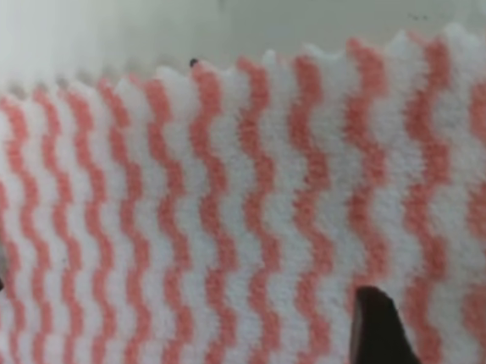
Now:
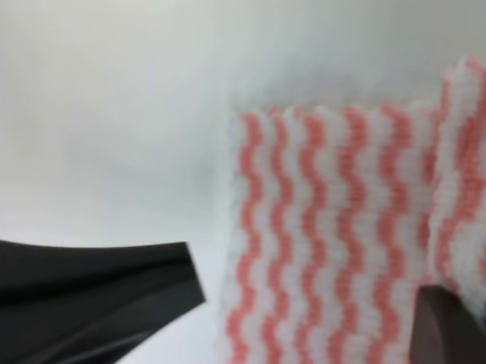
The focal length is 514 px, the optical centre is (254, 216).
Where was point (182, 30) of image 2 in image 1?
out of view
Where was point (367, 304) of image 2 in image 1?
[89, 303]
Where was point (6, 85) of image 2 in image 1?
out of view
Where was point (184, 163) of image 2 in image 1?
out of view
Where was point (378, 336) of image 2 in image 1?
[103, 334]
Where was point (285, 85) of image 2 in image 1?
out of view
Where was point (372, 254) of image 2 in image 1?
[85, 251]
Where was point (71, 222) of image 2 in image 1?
out of view
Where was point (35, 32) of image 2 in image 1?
out of view
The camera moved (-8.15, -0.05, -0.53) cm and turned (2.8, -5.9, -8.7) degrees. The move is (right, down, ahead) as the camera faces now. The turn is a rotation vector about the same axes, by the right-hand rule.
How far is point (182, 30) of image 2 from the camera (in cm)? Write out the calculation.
Match in image 1: out of view, so can't triangulate
Depth by eye ≈ 22.3 cm
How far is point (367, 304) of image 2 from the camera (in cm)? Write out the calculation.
Match in image 1: (89, 303)
Lens distortion: small
With the camera's turn undone = (89, 303) rotated by (-2.8, 5.9, 8.7) degrees = (132, 305)
Shift in x = 132 - 367 = -235 px
Pixels from centre = 132 - 254 = -122 px
Depth = (focal length * move right - pixels from centre * move ahead) / shift = (514 * (-8.15) - (-122) * (-0.53)) / (-235) = (-4189.1 - 64.66) / (-235) = -4253.76 / (-235) = 18.1 cm
